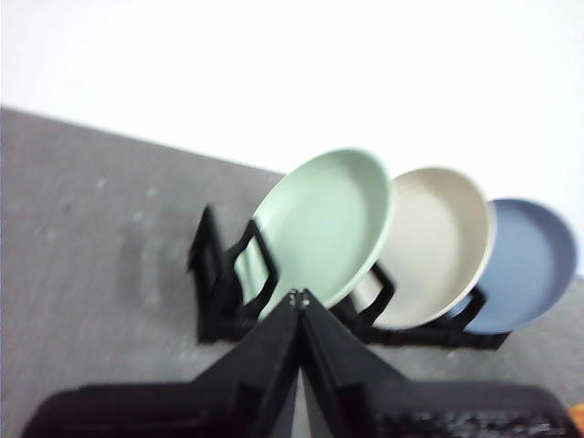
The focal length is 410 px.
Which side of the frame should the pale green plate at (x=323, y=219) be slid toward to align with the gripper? left
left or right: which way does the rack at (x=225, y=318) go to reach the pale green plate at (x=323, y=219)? right
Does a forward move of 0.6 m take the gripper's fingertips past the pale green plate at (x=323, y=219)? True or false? true
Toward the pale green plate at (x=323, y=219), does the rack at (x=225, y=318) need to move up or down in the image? up
